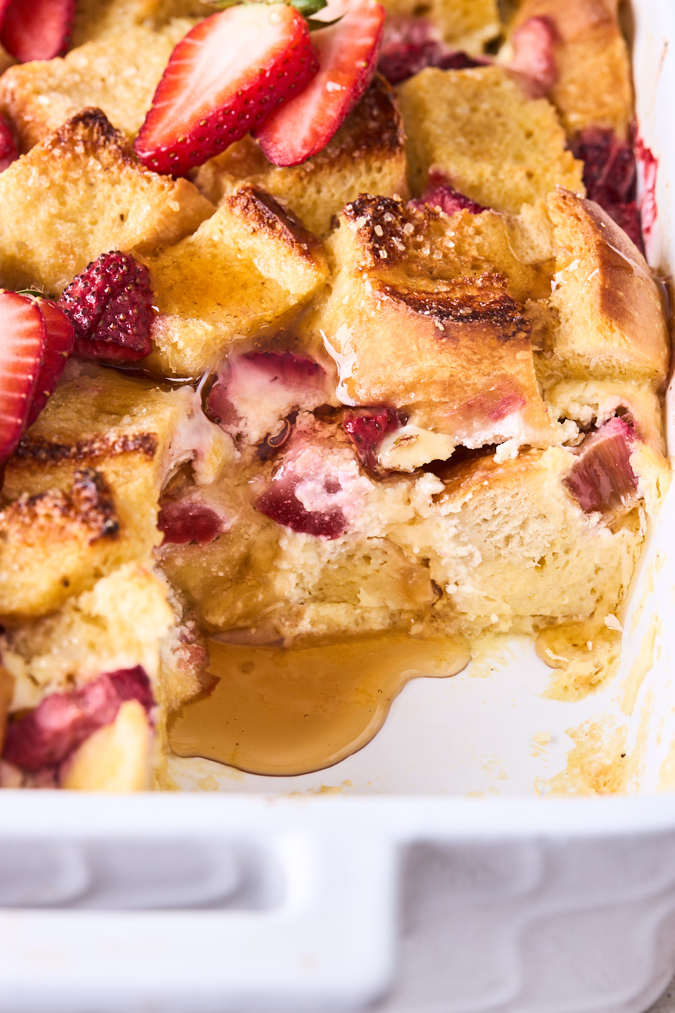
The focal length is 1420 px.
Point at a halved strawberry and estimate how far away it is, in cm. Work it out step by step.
Pixel: (225, 84)
Endpoints: (142, 161), (298, 13)
Span in the image = sqrt((298 - 142)**2 + (161 - 13)**2) = 215 px
Physical span ~ 3.8 cm
Distance = focal length * physical span / span in the image = 1420 * 3.8 / 215 = 25.1 cm
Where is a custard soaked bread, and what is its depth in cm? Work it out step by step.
Pixel: (324, 171)
Endpoints: (206, 196), (403, 143)
Span in the image = sqrt((403 - 206)**2 + (196 - 143)**2) = 204 px
Physical span ~ 3.7 cm
Distance = focal length * physical span / span in the image = 1420 * 3.7 / 204 = 25.8 cm
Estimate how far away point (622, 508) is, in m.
0.248
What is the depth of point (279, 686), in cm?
25.3
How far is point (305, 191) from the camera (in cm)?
26.0
